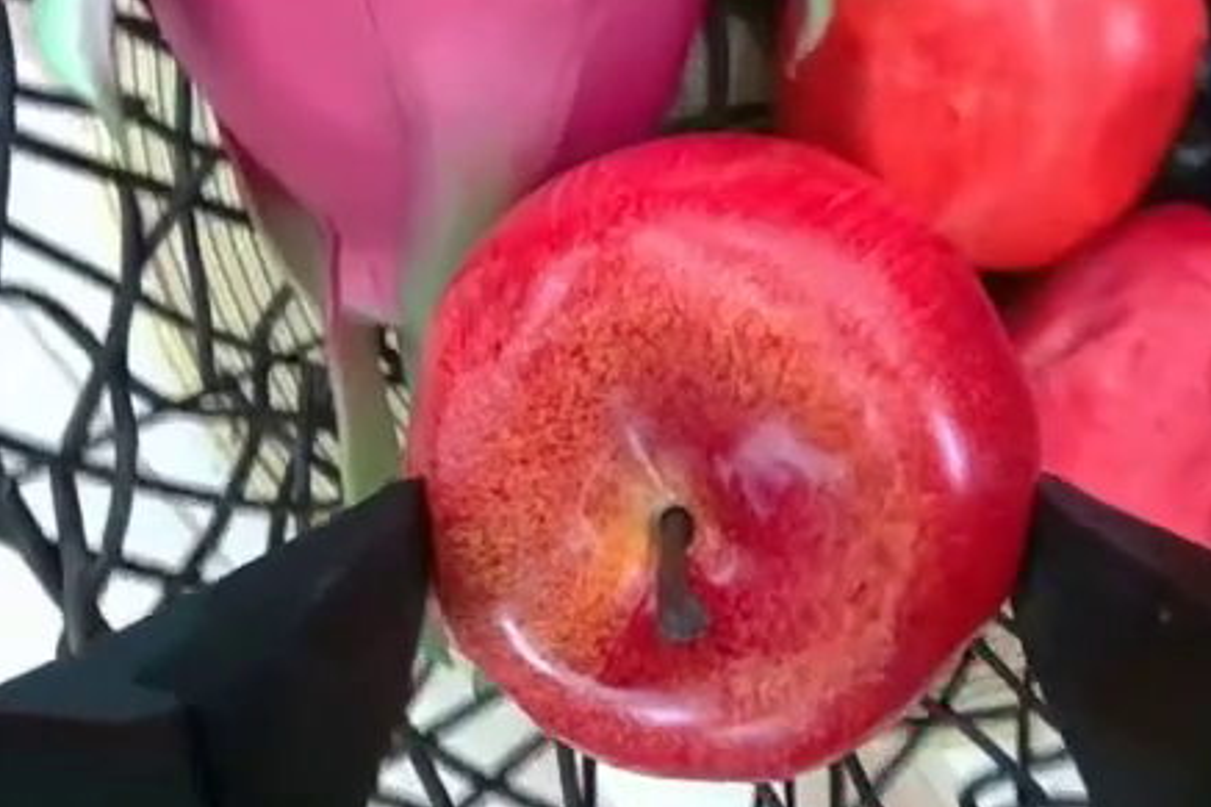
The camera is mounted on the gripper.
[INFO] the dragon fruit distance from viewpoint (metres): 0.111
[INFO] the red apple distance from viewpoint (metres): 0.093
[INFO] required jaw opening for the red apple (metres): 0.068
